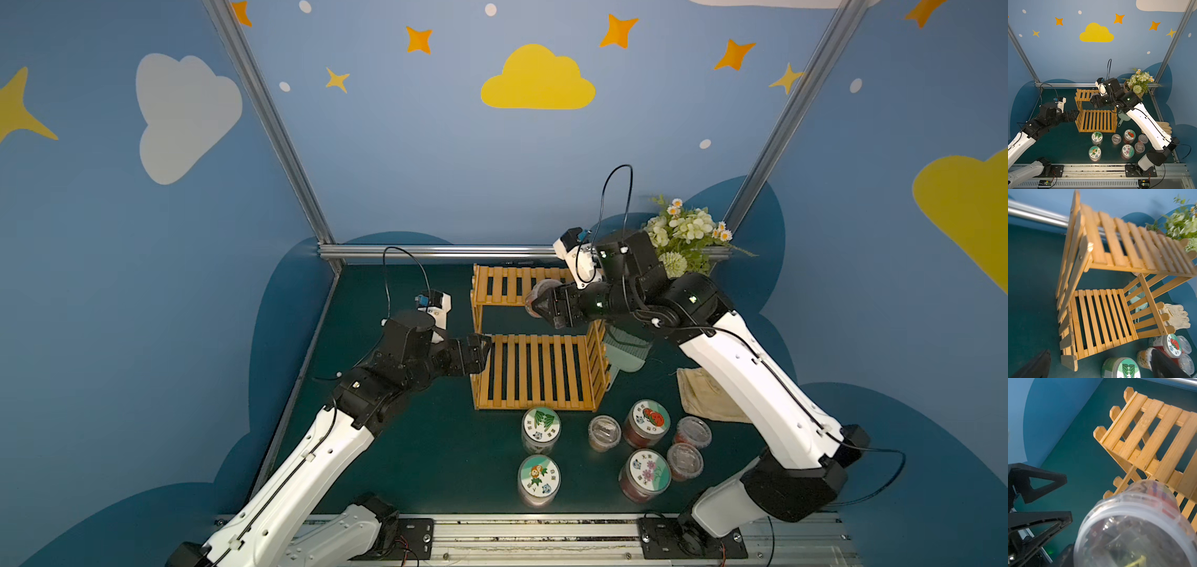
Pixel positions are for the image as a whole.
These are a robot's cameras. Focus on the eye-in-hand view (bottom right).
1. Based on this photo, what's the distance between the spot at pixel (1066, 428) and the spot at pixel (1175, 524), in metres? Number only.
0.763
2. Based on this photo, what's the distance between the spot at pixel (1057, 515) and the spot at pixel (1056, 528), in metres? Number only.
0.016
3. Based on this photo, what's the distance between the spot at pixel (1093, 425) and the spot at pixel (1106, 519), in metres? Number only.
0.615
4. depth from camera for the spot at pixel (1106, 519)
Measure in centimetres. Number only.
8.2
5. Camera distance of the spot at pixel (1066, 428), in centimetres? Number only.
77.1
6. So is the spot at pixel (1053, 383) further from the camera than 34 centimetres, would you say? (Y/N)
Y.
